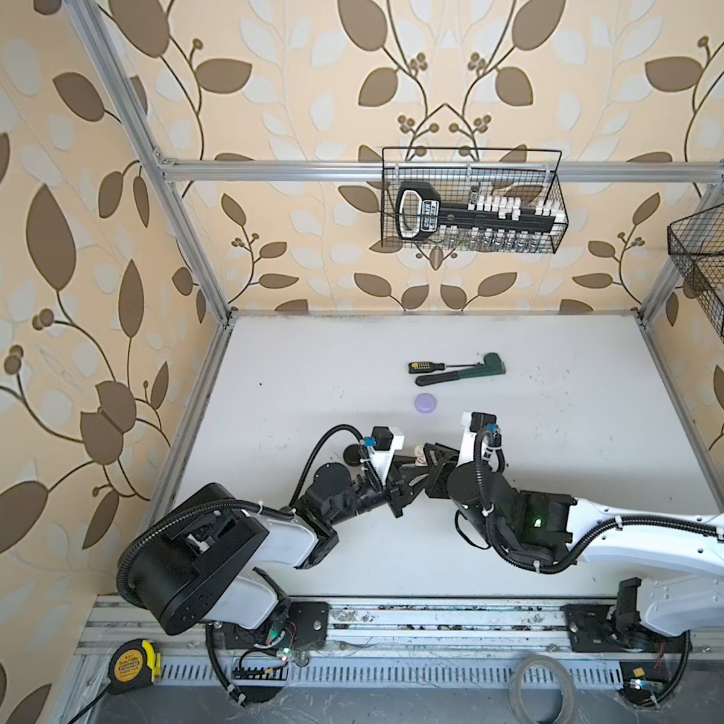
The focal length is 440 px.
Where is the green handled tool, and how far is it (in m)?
(433, 373), 1.091 m
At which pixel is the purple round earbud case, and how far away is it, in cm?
(425, 402), 104.0 cm
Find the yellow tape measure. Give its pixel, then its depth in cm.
(134, 665), 69.4 cm
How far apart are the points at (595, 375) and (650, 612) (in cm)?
58.9
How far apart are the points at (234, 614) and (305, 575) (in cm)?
30.1
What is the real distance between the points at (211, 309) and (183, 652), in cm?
80.9
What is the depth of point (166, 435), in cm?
100.6
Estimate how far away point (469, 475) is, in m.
0.57
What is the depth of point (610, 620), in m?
0.74
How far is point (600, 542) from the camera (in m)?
0.51
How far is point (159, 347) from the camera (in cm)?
97.8
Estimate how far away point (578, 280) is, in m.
1.18
